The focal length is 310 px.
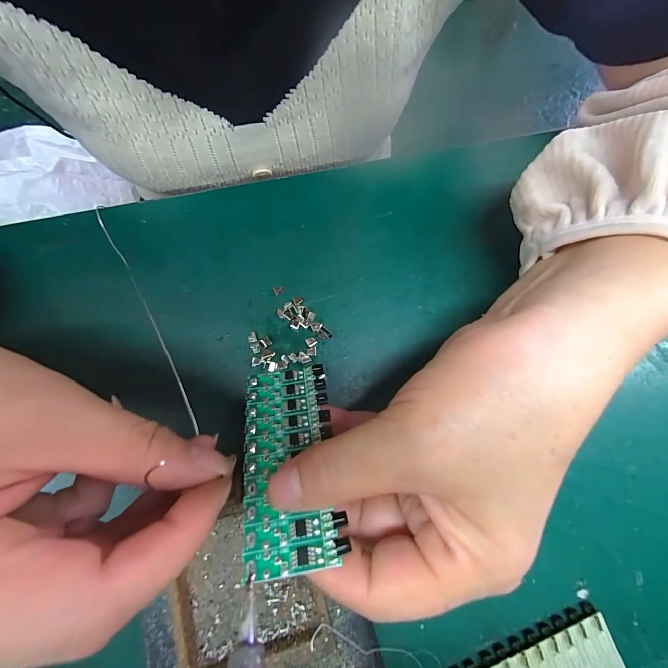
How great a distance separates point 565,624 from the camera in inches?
5.90

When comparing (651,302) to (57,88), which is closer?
(651,302)

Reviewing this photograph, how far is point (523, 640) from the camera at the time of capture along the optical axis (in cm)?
15.0

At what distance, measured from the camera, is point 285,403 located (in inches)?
5.51

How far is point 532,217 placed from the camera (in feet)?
0.49

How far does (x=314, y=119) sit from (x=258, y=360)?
0.17 metres

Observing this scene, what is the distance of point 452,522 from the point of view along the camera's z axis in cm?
9.4

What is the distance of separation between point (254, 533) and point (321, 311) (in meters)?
0.12

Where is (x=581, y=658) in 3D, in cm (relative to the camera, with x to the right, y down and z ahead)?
(11.7, 15.4, 14.7)

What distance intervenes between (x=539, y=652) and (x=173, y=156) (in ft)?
1.16

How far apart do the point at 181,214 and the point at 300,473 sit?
18.5 cm

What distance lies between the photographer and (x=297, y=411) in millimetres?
137

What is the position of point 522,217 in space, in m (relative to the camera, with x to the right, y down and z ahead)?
(0.095, -0.058, 0.155)

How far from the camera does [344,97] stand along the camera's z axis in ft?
0.67

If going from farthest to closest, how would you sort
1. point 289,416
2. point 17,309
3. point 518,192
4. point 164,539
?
point 17,309 > point 518,192 > point 289,416 > point 164,539

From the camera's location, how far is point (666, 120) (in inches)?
5.12

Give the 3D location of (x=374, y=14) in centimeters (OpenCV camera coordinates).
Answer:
(2.2, -17.4, 16.9)

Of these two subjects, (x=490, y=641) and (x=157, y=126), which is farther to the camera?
(x=157, y=126)

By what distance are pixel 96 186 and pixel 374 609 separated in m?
0.65

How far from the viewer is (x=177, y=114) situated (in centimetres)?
19.6

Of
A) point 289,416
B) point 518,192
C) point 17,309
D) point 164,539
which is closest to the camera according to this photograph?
point 164,539

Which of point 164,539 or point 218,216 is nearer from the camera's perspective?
point 164,539

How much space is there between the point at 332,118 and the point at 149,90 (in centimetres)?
11.2
